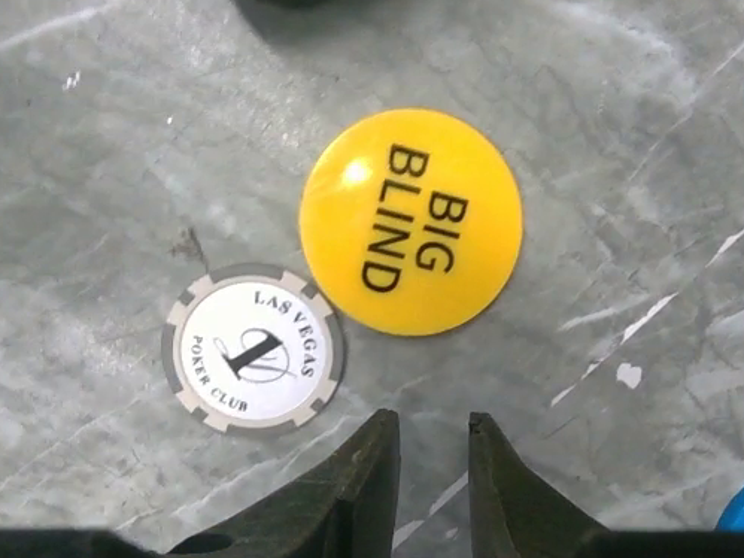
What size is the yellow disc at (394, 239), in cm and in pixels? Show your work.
Physical span ≈ 5.0 cm
Edge pixels: (333, 302), (491, 143)
Apparent span = √((491 - 333)² + (302 - 143)²) = 224 px
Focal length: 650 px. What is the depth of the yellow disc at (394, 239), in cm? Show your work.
Depth = focal length × physical span / apparent span = 650 × 5.0 / 224 = 14.5 cm
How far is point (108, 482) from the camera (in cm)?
14.9
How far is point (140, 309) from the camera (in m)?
0.14
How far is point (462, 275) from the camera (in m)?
0.15
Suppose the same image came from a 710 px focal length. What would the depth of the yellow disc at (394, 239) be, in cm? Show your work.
Depth = focal length × physical span / apparent span = 710 × 5.0 / 224 = 15.8 cm
